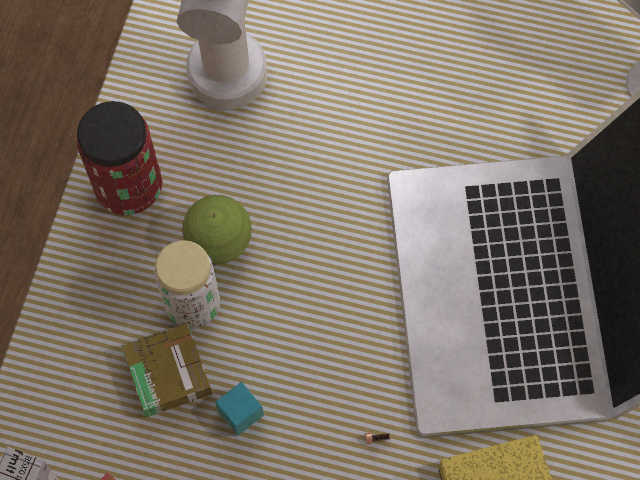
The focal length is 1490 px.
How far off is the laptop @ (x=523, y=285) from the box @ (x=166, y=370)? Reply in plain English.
Going straight from the box @ (x=166, y=370) to the laptop @ (x=523, y=285) covers 0.42 m.
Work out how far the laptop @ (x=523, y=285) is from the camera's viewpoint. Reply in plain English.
Relative to the camera, the laptop @ (x=523, y=285) sits at a depth of 1.70 m.
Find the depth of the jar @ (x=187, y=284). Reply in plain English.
Measured from the camera, the jar @ (x=187, y=284) is 1.59 m away.
